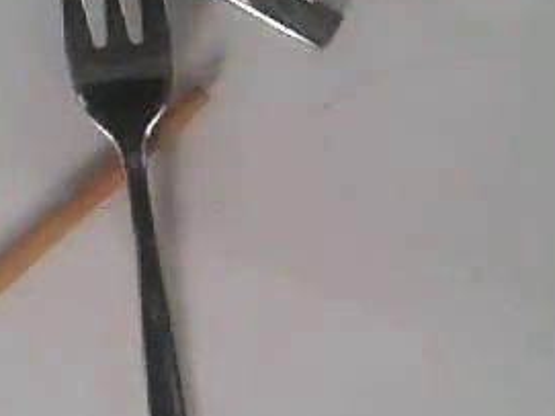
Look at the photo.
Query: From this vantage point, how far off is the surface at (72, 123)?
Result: Estimated at 230 millimetres.
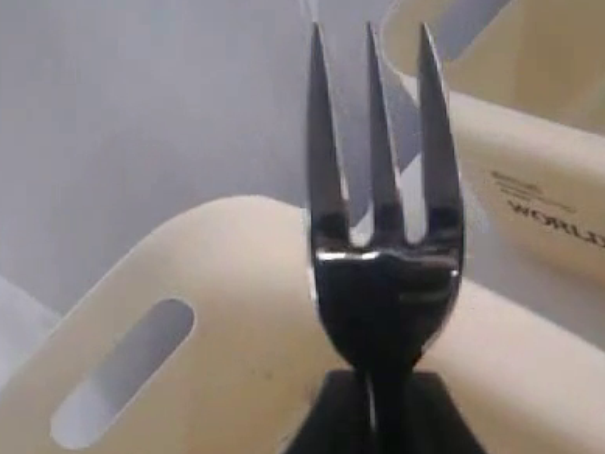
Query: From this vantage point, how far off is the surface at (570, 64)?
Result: Estimated at 450 millimetres.
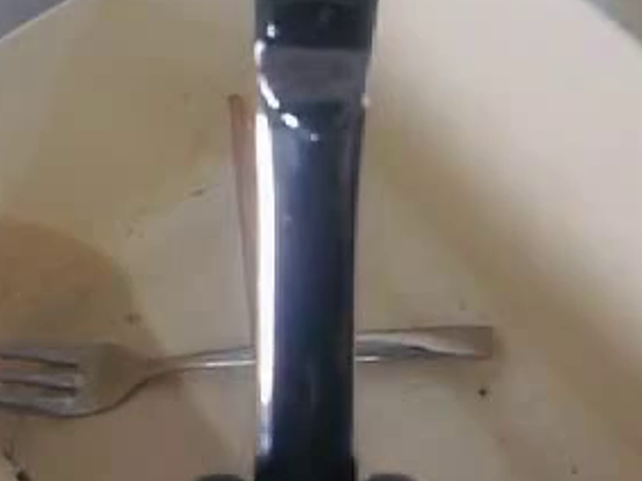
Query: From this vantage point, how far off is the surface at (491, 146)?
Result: Estimated at 269 millimetres.
